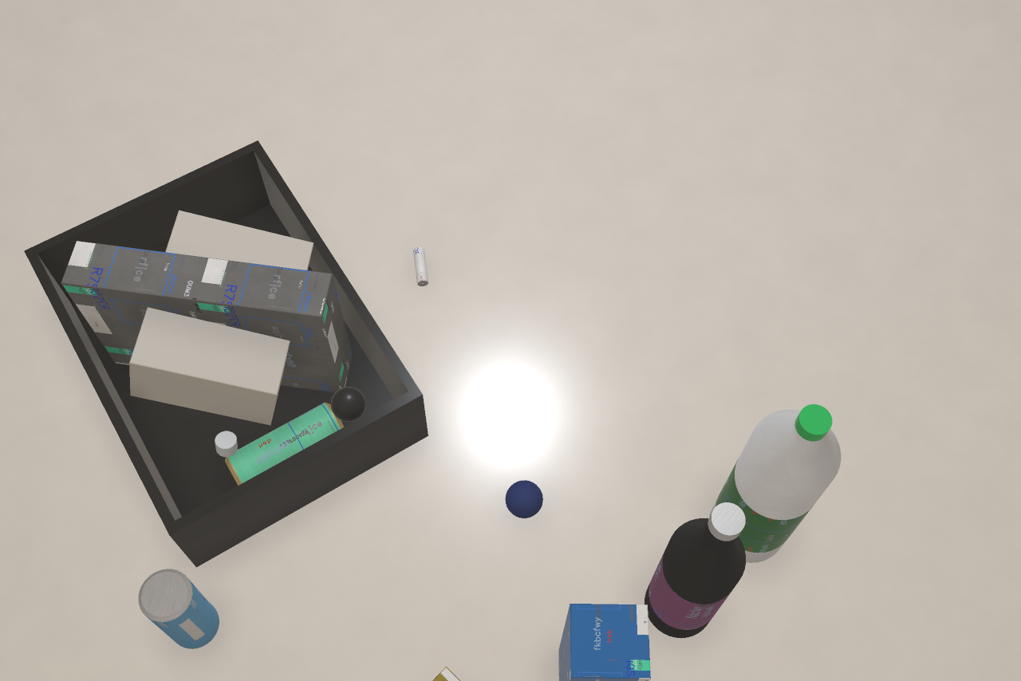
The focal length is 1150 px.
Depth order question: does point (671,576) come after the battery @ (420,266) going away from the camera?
no

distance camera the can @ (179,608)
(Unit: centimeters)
113

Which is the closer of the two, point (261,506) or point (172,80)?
point (261,506)

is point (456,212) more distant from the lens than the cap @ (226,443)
yes

